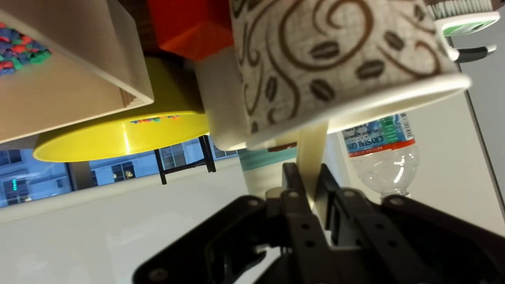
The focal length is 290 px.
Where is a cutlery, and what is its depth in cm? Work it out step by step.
Position in the image: (312, 145)
Opposite edges: (296, 161), (320, 165)
Apparent span = sqrt((320 - 296)^2 + (165 - 161)^2) = 24 px
Physical span: about 1.2 cm
Distance from the camera = focal length * physical span / apparent span = 290 * 1.2 / 24 = 14.5 cm
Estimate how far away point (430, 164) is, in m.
1.334
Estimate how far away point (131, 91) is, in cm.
17.4
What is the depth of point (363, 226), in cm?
9.8
